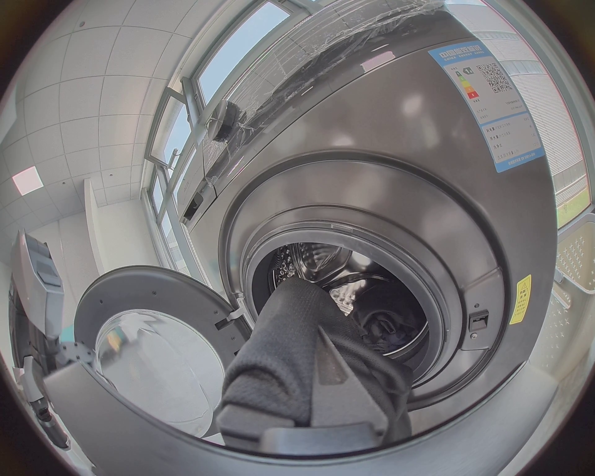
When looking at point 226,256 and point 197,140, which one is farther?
point 197,140

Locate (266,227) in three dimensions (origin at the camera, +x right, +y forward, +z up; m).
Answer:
(-0.042, 0.212, 0.014)

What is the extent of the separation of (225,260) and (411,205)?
0.305 metres

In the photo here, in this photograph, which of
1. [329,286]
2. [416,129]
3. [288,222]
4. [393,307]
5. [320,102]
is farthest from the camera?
[329,286]

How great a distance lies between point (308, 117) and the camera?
12.7 centimetres

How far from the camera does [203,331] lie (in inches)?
10.30

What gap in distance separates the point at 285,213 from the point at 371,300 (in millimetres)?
271

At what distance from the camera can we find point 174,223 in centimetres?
210.2

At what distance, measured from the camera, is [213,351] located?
0.853ft

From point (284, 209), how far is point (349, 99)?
13.1cm

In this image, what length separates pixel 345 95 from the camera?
104 millimetres

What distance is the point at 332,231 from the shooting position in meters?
0.157

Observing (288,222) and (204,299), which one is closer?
(288,222)

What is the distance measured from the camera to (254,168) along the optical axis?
0.589ft

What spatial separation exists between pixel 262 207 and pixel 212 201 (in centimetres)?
11.2

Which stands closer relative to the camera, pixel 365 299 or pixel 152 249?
pixel 365 299

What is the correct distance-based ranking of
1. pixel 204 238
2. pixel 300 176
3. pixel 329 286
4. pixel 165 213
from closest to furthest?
1. pixel 300 176
2. pixel 204 238
3. pixel 329 286
4. pixel 165 213

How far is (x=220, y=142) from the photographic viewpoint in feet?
0.625

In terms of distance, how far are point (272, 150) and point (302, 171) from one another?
42 millimetres

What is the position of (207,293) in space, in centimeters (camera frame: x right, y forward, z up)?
(-18.0, 28.5, -11.2)

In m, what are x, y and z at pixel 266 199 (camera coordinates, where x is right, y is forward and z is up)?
(-0.040, 0.195, 0.048)

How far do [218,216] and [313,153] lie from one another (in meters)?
0.193

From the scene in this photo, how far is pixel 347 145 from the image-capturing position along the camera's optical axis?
121mm
